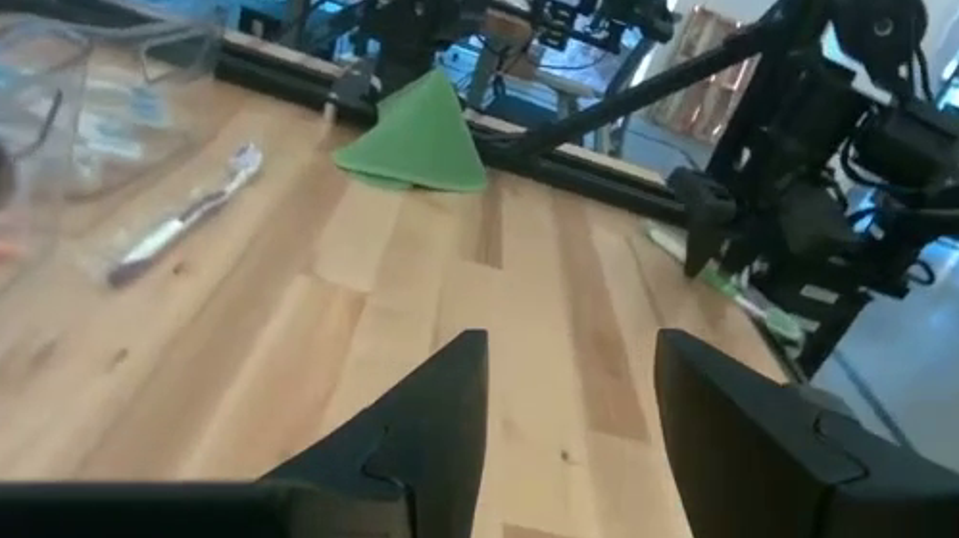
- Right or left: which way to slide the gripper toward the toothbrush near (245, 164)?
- Left
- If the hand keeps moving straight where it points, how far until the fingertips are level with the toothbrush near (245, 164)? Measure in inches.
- Roughly 13.8 inches
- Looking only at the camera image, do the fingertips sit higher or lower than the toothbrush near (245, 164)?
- Lower
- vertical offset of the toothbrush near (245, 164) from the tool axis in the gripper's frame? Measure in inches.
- 1.6 inches down
